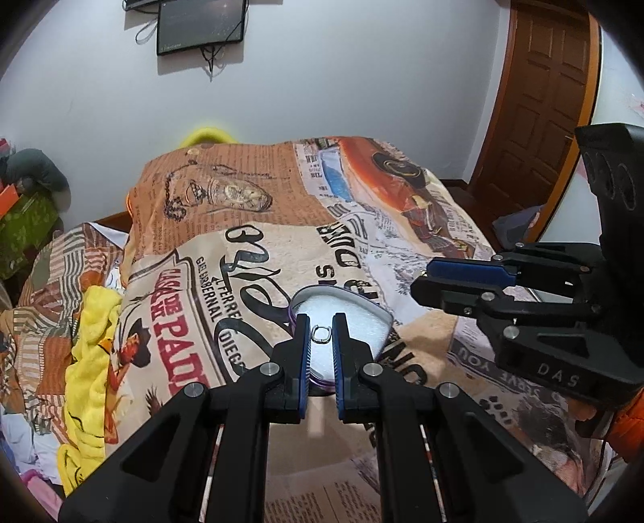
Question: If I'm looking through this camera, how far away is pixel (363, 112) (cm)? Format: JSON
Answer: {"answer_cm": 127.5}

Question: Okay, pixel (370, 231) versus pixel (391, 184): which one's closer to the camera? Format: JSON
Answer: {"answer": "pixel (370, 231)"}

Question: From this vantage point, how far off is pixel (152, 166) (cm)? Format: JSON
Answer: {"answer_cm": 46.0}

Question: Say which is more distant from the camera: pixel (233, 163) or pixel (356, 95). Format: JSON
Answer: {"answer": "pixel (356, 95)"}

